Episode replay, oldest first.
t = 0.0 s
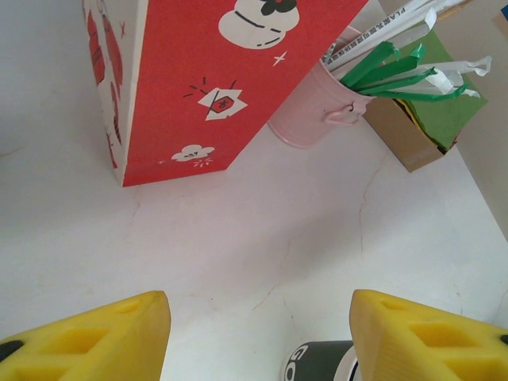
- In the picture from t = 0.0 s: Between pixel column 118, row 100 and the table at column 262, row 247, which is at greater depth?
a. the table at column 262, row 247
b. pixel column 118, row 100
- a.
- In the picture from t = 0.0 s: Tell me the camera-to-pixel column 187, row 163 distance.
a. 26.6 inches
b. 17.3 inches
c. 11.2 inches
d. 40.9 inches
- c.
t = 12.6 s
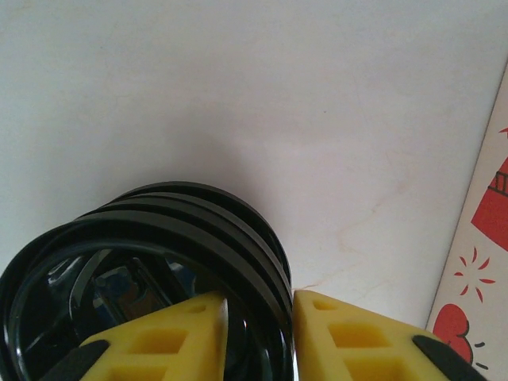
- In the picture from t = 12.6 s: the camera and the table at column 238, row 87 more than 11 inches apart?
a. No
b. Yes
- a.
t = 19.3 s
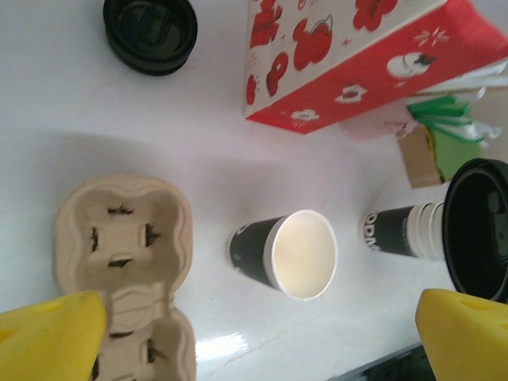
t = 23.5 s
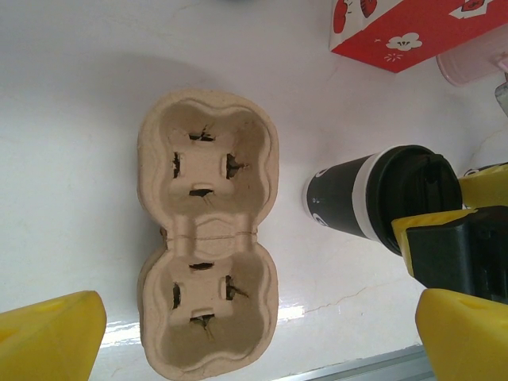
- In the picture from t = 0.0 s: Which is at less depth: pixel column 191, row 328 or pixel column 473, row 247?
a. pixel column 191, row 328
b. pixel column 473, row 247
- a.
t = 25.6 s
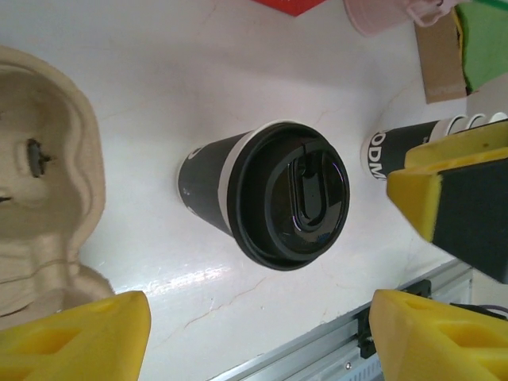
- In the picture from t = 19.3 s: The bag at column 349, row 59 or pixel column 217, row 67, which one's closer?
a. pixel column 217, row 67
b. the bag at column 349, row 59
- b.
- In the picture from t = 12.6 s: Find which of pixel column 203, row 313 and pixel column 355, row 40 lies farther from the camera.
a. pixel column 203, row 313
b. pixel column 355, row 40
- b.
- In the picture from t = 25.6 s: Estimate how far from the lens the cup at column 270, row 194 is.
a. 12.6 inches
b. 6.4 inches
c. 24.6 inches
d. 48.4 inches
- b.
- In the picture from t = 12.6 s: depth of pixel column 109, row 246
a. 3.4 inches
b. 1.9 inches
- a.
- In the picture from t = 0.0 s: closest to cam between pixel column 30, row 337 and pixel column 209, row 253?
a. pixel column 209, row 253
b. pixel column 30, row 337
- b.
